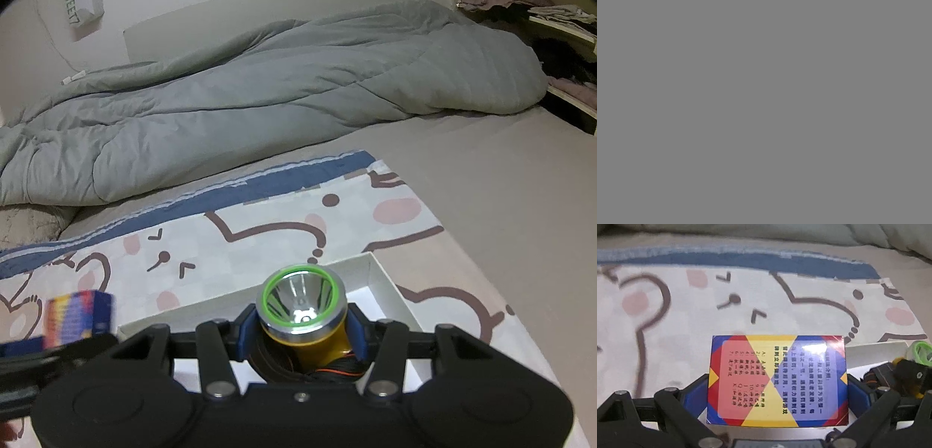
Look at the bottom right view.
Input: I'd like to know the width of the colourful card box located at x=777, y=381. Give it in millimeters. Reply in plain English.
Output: Measured across, the colourful card box located at x=777, y=381 comes to 55 mm.
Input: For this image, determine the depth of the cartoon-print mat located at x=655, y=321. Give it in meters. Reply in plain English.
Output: The cartoon-print mat located at x=655, y=321 has a depth from the camera of 0.276 m.
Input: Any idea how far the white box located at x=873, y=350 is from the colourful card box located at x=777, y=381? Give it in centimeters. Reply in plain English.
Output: distance from the white box located at x=873, y=350 to the colourful card box located at x=777, y=381 is roughly 21.7 cm
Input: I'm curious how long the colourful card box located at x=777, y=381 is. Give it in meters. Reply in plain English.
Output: The true length of the colourful card box located at x=777, y=381, not its pixel size, is 0.082 m.
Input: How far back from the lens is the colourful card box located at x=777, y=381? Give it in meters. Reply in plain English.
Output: Along the camera's viewing axis, the colourful card box located at x=777, y=381 is 0.130 m out.
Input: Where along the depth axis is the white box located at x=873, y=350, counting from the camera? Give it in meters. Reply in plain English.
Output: Along the camera's viewing axis, the white box located at x=873, y=350 is 0.300 m out.
